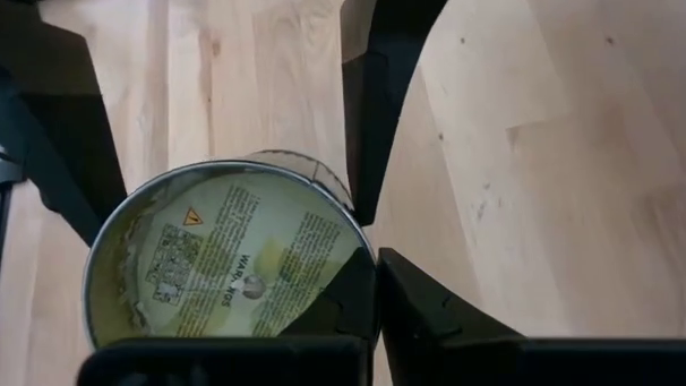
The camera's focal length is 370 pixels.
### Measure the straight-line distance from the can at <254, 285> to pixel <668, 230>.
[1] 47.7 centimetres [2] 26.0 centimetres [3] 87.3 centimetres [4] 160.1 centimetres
2

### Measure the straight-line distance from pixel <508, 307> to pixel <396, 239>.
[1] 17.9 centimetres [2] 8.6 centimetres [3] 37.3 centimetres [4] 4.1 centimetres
2

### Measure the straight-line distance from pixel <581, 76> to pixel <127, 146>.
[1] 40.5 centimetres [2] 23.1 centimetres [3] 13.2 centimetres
1

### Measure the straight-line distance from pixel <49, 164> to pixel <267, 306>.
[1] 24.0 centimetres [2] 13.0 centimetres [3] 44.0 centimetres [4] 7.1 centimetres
4

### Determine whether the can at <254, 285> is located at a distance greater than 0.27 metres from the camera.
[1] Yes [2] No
2

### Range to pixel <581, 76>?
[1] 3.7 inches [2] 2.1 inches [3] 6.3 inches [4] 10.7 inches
4

